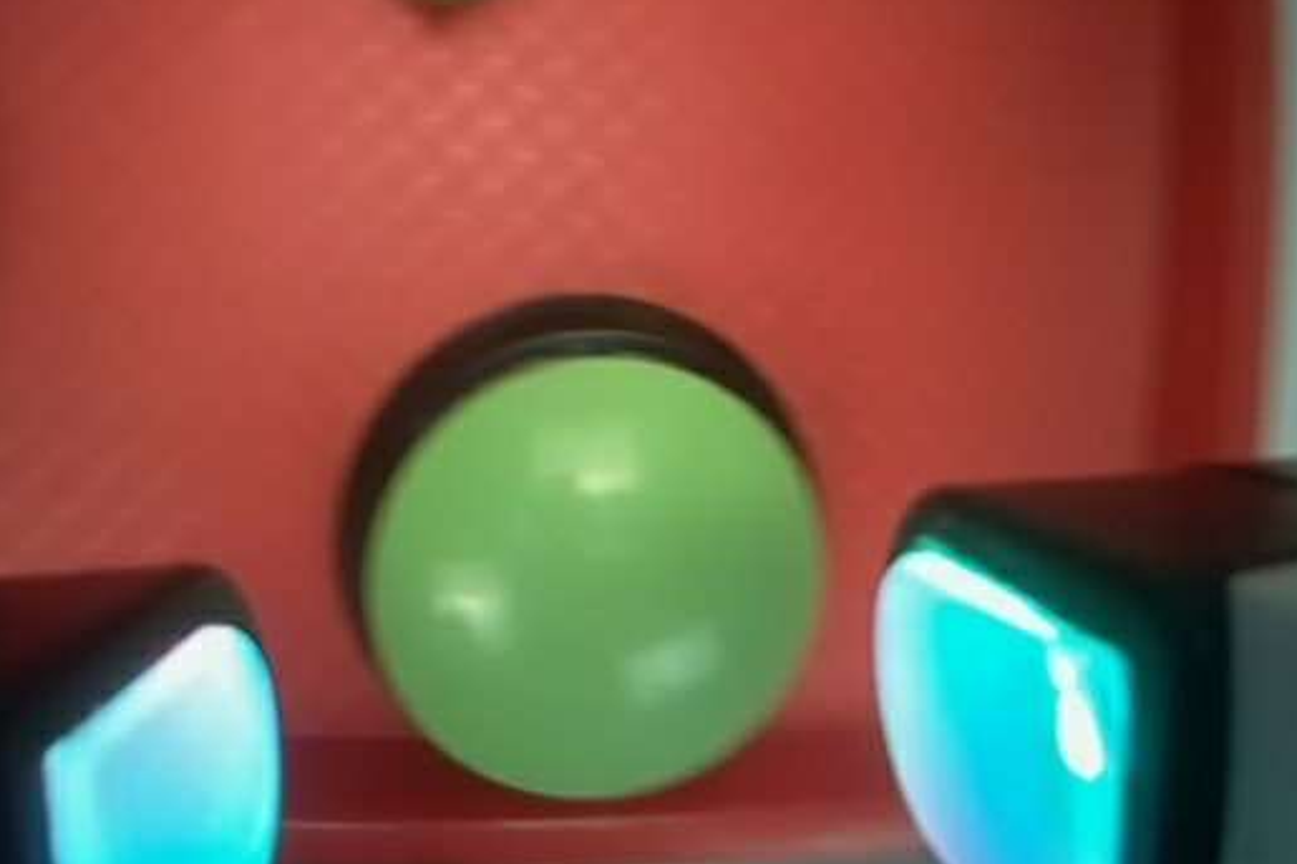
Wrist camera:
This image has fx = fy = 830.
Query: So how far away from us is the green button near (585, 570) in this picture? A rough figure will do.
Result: 13 cm.
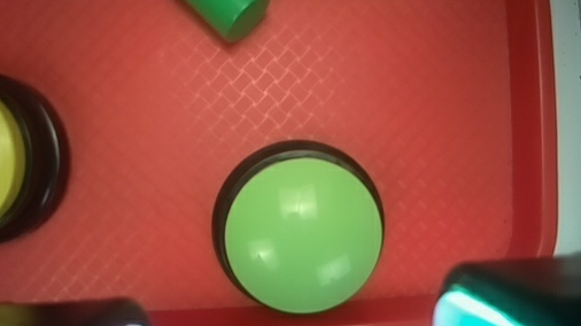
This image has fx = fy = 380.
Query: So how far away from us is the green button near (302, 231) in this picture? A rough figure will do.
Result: 17 cm.
